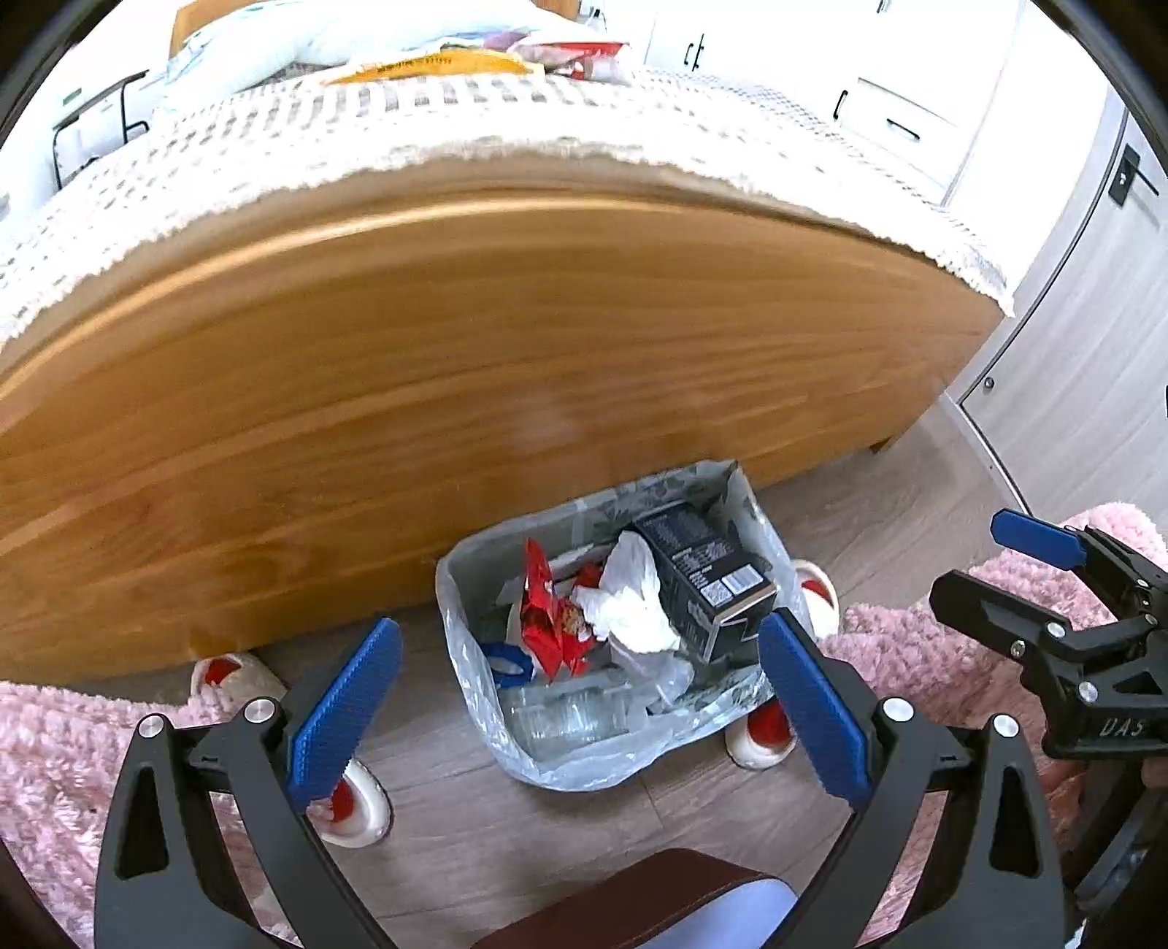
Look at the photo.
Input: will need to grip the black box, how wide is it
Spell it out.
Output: eight centimetres
